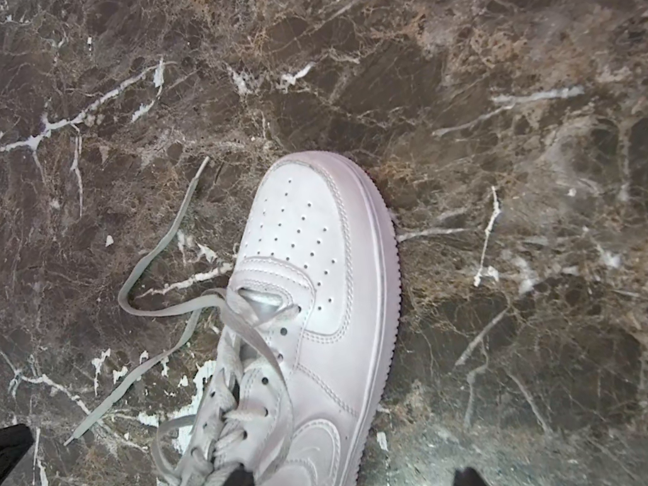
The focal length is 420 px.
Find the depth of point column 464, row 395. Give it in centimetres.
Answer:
Its depth is about 25cm.
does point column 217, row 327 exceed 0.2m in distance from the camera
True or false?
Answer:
true
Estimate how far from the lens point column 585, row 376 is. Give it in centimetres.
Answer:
Depth: 22cm.
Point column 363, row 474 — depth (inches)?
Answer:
Its depth is about 11in.
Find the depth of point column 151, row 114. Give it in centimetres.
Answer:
Its depth is about 37cm.
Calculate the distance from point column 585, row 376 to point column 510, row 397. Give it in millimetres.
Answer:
Estimated: 41mm.
